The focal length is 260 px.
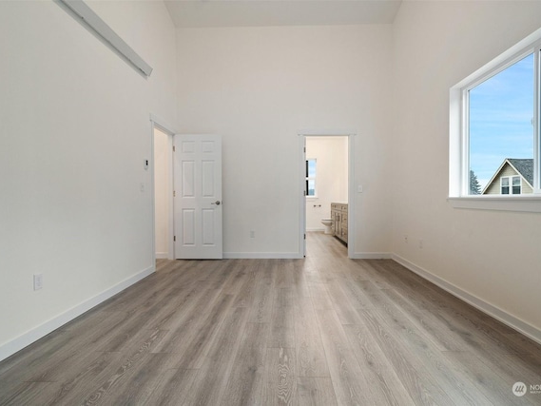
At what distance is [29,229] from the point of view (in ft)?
5.79

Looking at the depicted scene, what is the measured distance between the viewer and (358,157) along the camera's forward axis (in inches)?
162

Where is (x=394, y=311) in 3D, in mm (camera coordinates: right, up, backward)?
(1046, -914, -2128)

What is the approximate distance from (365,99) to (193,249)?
12.1 ft

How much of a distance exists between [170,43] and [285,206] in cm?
313

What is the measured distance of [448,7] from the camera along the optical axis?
2.64 metres

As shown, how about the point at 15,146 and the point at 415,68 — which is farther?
the point at 415,68

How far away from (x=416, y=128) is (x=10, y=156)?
4002mm

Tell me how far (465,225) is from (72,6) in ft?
12.7

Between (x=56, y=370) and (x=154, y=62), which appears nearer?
(x=56, y=370)

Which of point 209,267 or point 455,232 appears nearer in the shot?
point 455,232

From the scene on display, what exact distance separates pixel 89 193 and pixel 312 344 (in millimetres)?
2224

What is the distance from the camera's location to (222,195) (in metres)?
4.26

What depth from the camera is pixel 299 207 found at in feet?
13.8

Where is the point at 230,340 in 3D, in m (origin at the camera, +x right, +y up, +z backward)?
(-0.26, -0.92, -1.72)

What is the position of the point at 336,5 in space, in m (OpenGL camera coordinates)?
(0.98, 2.94, -3.77)

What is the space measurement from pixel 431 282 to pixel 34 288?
3.62 metres

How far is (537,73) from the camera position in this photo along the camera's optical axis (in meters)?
1.81

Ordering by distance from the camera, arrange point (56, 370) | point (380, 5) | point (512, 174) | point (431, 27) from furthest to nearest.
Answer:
point (380, 5) > point (431, 27) > point (512, 174) > point (56, 370)

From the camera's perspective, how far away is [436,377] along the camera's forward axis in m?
1.33

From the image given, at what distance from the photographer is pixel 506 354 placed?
4.98ft

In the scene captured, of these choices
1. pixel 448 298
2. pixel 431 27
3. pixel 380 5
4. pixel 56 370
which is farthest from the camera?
pixel 380 5

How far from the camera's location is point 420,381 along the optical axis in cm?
130
